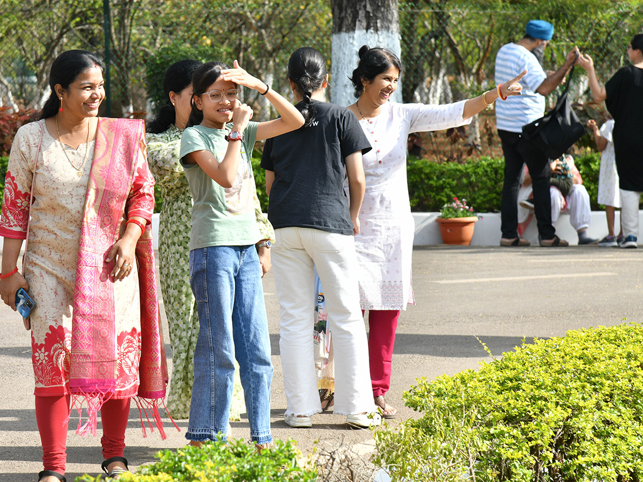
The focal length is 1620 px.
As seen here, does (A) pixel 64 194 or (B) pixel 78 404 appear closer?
(A) pixel 64 194

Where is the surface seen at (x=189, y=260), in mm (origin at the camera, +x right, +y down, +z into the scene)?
(-583, 88, 7169)

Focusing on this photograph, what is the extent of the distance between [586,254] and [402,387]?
10.0m

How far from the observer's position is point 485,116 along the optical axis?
26.9m

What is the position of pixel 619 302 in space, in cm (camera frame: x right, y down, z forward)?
(261, 54, 1417)

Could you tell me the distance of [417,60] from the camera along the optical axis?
87.8ft

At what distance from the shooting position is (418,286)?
16210mm

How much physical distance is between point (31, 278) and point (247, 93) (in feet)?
60.8

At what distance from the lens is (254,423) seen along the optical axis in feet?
23.0

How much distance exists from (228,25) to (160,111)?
720 inches

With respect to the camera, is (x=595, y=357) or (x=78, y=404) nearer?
(x=595, y=357)

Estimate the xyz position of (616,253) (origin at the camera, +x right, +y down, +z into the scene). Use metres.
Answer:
(3.57, 0.15, 19.54)

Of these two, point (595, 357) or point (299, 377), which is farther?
point (299, 377)

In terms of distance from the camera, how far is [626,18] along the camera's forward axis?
82.0 feet

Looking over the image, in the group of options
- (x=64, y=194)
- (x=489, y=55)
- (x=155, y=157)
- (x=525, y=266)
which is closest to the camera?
(x=64, y=194)

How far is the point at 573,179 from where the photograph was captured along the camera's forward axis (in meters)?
21.3

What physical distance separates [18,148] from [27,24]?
19628mm

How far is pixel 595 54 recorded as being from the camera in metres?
25.1

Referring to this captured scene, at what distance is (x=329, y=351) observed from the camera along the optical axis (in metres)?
9.18

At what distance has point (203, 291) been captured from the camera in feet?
22.8

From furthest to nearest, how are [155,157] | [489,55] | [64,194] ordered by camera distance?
1. [489,55]
2. [155,157]
3. [64,194]

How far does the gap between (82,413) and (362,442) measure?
6.64ft

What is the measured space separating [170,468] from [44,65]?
30260 millimetres
